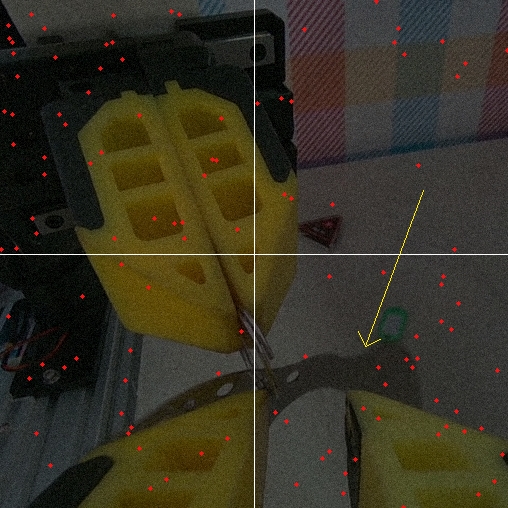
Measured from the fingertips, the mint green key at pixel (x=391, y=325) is 0.309 m away.
